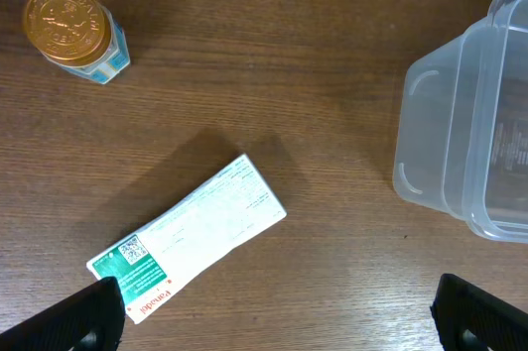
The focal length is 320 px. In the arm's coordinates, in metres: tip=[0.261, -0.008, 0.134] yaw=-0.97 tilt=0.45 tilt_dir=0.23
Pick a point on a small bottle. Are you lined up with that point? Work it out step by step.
Small bottle: at (74, 33)
Where the gripper would land: (249, 223)
Gap right in the image ≈ -0.093 m
Gap up in the image ≈ 0.105 m
Image right, in the arm's axes = (cos(yaw), sin(yaw)) = (cos(-0.97), sin(-0.97)) = (0.565, -0.825)
Image up, in the arm's axes = (-sin(yaw), cos(yaw)) = (0.825, 0.565)
Move = gap right * image right + gap up * image up = -0.093 * (0.565, -0.825) + 0.105 * (0.825, 0.565) = (0.034, 0.136) m
Target = tip + move = (0.261, -0.008) + (0.034, 0.136) = (0.295, 0.128) m
Length of the move = sqrt(0.034^2 + 0.136^2) = 0.140 m
Lined up (within 0.02 m)? 0.140 >= 0.02, so no
